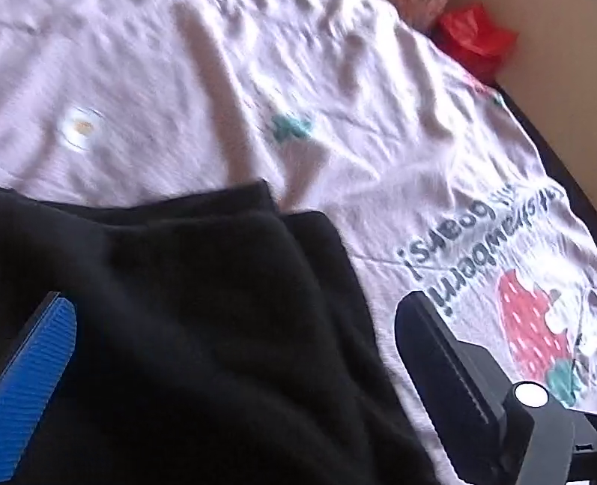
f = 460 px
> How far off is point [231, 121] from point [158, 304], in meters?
About 0.155m.
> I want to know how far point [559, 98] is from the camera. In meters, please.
Roughly 1.342m from the viewpoint.
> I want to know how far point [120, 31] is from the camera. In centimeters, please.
The camera is 28.8cm from point [120, 31].
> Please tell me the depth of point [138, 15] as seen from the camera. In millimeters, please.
Approximately 305mm.
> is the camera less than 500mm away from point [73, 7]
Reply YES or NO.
YES
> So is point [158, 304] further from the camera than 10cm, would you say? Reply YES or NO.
YES
